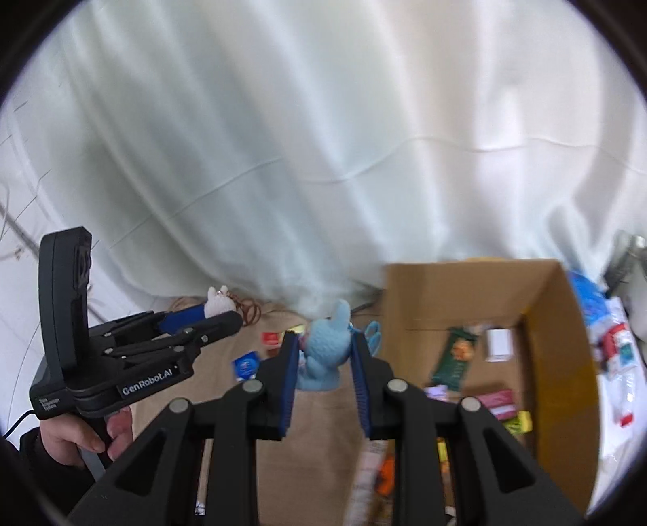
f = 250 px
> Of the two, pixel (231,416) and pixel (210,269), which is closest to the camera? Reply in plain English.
That's pixel (231,416).
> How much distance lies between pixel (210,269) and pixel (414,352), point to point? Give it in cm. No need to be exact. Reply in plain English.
37 cm or so.
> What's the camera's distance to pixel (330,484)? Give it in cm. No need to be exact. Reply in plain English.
Roughly 26 cm from the viewpoint.
